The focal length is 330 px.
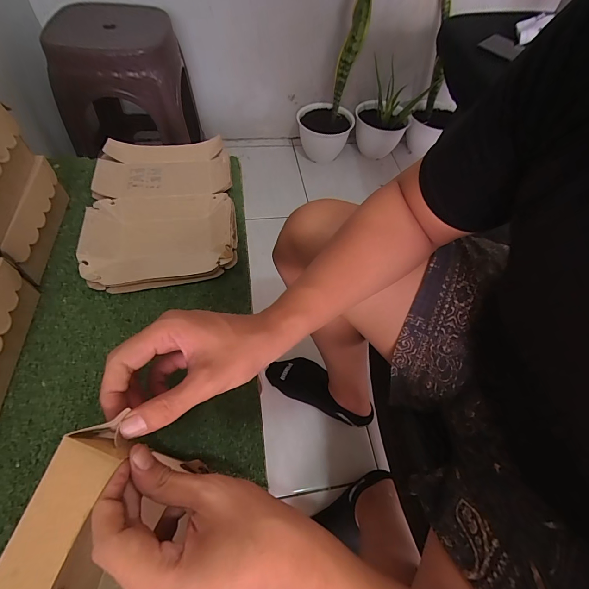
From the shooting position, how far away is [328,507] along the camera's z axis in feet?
2.208

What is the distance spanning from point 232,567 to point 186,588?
27 mm

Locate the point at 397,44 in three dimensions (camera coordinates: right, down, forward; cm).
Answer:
(33.9, -82.2, 108.1)

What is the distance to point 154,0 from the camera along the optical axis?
861mm

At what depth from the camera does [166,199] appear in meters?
0.532

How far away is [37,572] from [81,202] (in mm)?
505

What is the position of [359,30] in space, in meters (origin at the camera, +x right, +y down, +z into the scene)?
(0.189, -0.768, 0.955)

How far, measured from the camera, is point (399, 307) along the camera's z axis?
0.452 meters

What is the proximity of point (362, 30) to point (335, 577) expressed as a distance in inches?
48.35

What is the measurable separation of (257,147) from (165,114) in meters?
0.464

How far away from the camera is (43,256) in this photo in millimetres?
435

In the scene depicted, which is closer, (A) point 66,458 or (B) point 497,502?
(A) point 66,458

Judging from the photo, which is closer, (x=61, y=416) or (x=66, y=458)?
(x=66, y=458)

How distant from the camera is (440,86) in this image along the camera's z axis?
1.157m

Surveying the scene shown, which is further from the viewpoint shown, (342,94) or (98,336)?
(342,94)

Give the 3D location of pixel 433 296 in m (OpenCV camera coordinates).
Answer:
(0.184, 0.002, 0.434)

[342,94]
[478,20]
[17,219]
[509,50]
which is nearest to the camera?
[17,219]

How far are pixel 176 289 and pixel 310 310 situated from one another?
222 millimetres

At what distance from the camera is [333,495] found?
698 mm

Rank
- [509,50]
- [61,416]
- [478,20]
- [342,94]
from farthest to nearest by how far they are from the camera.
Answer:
[342,94], [478,20], [509,50], [61,416]

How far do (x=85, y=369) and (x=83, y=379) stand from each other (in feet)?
0.036

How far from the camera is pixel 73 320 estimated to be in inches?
16.44

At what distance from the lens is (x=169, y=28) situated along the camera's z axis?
0.991m
